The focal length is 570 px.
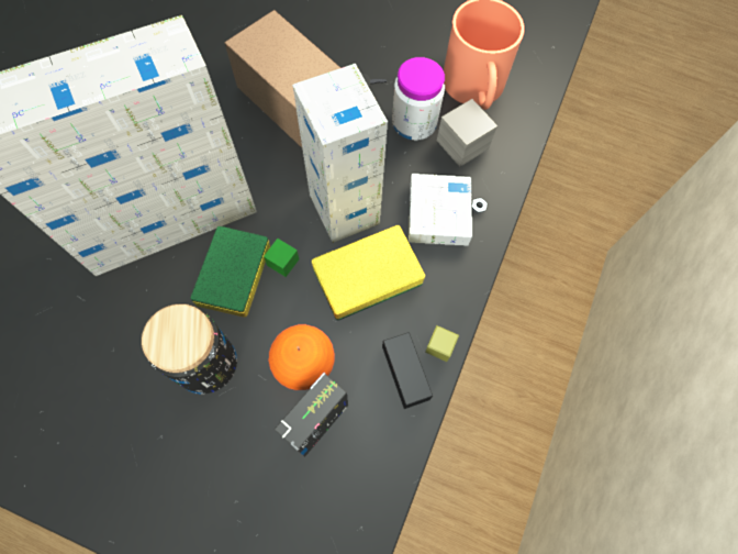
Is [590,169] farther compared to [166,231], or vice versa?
[590,169]

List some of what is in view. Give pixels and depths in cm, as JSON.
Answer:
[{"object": "mug", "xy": [476, 64], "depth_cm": 71.2}, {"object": "sponge", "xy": [231, 272], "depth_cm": 66.0}, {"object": "box", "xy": [439, 210], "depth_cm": 69.3}, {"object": "block", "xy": [406, 370], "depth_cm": 61.7}]

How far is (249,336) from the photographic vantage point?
2.161ft

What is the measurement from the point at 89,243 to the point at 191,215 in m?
0.108

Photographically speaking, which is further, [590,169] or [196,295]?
[590,169]

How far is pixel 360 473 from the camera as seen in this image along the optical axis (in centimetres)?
60.6

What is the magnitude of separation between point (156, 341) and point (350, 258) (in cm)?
23.3

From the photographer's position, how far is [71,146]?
1.612 feet

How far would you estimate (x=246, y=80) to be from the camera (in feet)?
2.431

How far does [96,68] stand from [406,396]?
0.417 m

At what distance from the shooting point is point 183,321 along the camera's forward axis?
54.2 centimetres

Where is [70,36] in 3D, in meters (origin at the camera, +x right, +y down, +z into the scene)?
(-0.413, -0.333, 0.811)

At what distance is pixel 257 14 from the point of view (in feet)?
2.734

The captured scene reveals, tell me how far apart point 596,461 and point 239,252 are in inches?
33.78

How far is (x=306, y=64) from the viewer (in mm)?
699

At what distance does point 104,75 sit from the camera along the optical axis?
0.470 m

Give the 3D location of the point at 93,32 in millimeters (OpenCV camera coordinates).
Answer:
(-384, -341, 815)

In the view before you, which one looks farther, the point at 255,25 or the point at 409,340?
the point at 255,25
